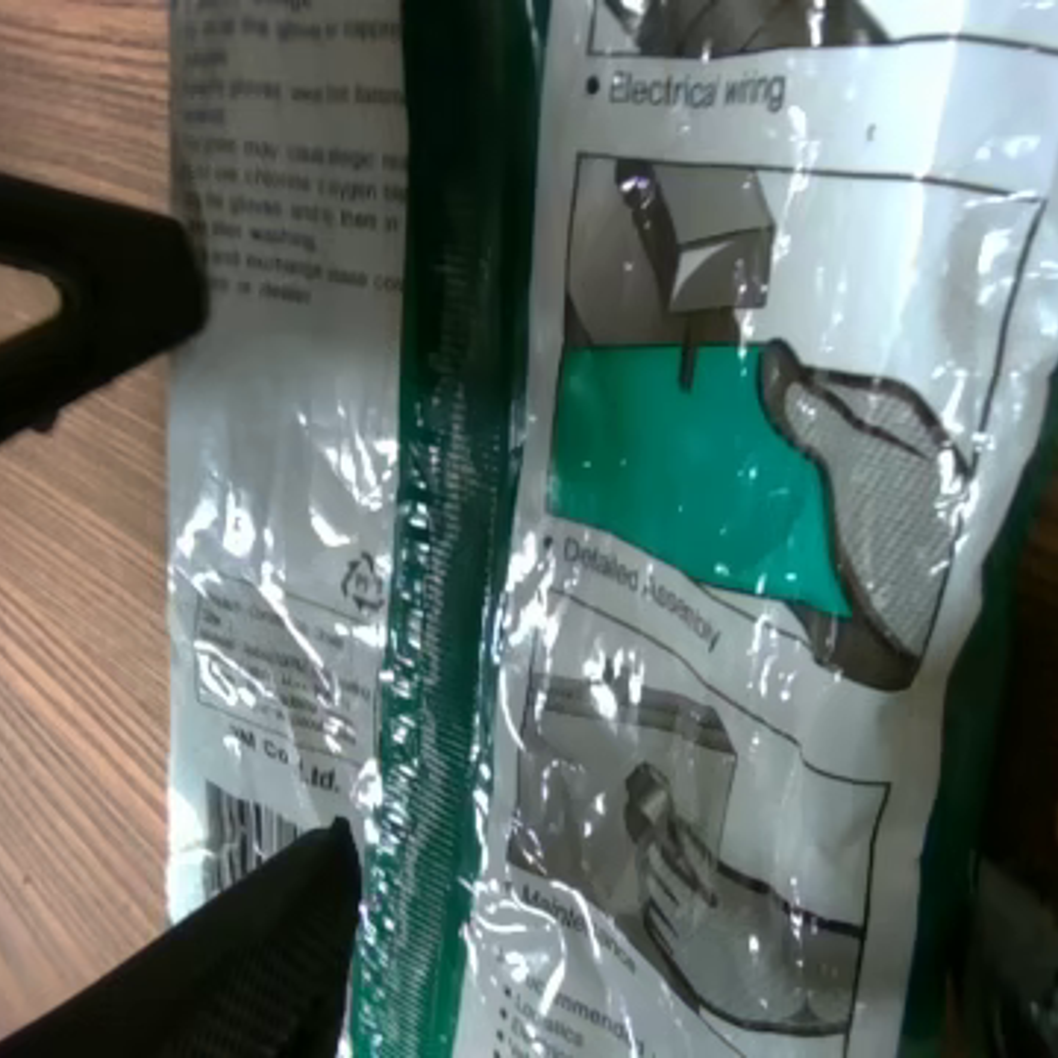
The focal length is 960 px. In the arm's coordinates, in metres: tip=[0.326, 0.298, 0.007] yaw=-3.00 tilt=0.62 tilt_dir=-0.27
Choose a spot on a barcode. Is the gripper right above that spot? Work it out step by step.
Barcode: pixel (248, 833)
Going straight down, the gripper lands at: (661, 869)
Offset right in the image ≈ -0.080 m
Offset up in the image ≈ -0.023 m (measured in the arm's xy plane; from this camera angle, the point appears above the landing spot)
Image right, in the arm's axes = (cos(yaw), sin(yaw)) = (cos(-3.00), sin(-3.00)) = (-0.990, -0.141)
Image up, in the arm's axes = (-sin(yaw), cos(yaw)) = (0.141, -0.990)
Move = offset right × image right + offset up × image up = -0.080 × (-0.990, -0.141) + (-0.023) × (0.141, -0.990) = (0.076, 0.034) m
New position = tip + move = (0.326, 0.298) + (0.076, 0.034) = (0.402, 0.332) m
Distance to move = √(0.076² + 0.034²) = 0.083 m
Lined up (within 0.02 m)? 0.083 ≥ 0.02, so no
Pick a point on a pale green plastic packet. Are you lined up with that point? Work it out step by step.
Pale green plastic packet: pixel (786, 216)
Going straight down, the gripper lands at: (661, 869)
Offset right in the image ≈ 0.013 m
Offset up in the image ≈ 0.063 m
Image right, in the arm's axes = (cos(yaw), sin(yaw)) = (cos(-3.00), sin(-3.00)) = (-0.990, -0.141)
Image up, in the arm's axes = (-sin(yaw), cos(yaw)) = (0.141, -0.990)
Move = offset right × image right + offset up × image up = 0.013 × (-0.990, -0.141) + 0.063 × (0.141, -0.990) = (-0.004, -0.064) m
New position = tip + move = (0.326, 0.298) + (-0.004, -0.064) = (0.322, 0.234) m
Distance to move = √((-0.004)² + (-0.064)²) = 0.064 m
Lined up (within 0.02 m)? 0.064 ≥ 0.02, so no
